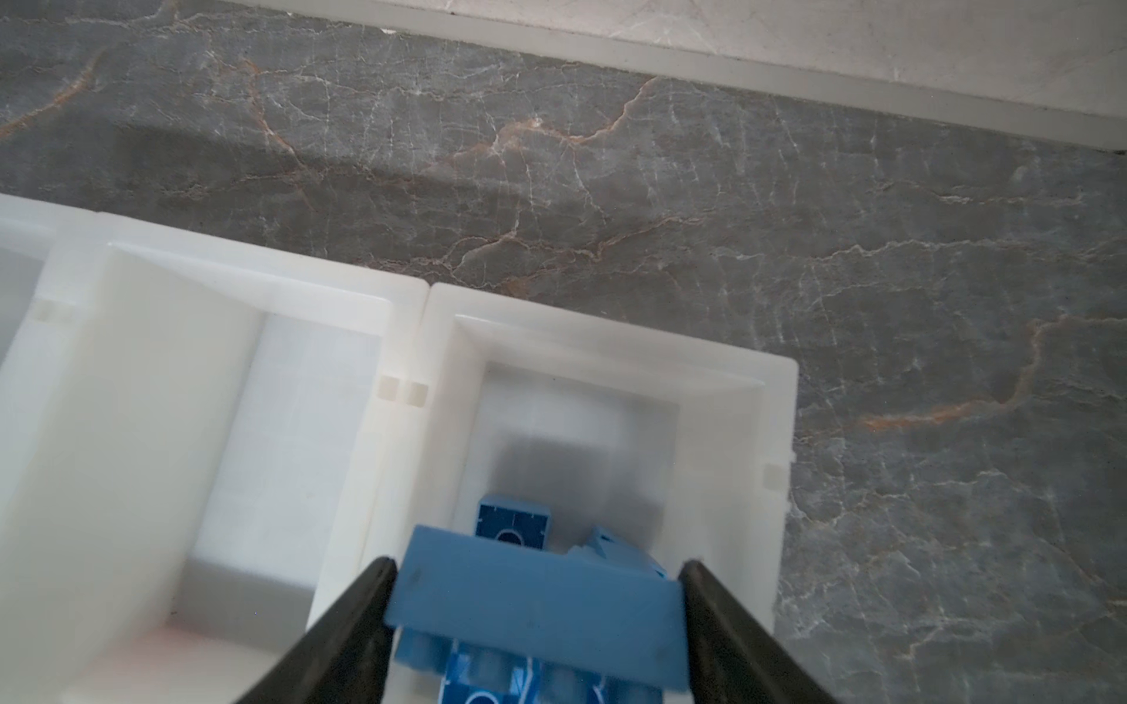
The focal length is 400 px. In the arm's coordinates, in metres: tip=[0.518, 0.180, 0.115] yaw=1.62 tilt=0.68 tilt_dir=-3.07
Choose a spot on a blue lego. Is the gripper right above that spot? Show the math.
Blue lego: pixel (514, 521)
Spot straight below the gripper: (536, 577)
Offset right in the picture ≈ -0.011 m
Offset up in the picture ≈ 0.000 m
Picture right, in the arm's axes = (cos(yaw), sin(yaw)) = (cos(1.62), sin(1.62)) = (-0.049, 0.999)
Picture up, in the arm's axes = (-sin(yaw), cos(yaw)) = (-0.999, -0.049)
Move = offset right × picture right + offset up × picture up = -0.011 × (-0.049, 0.999) + 0.000 × (-0.999, -0.049) = (0.001, -0.011) m
Goal = tip + move = (0.518, 0.180) + (0.001, -0.011) = (0.519, 0.169) m
Distance to move = √(0.001² + (-0.011)²) = 0.011 m
Lined up (within 0.02 m)? 0.011 < 0.02, so yes
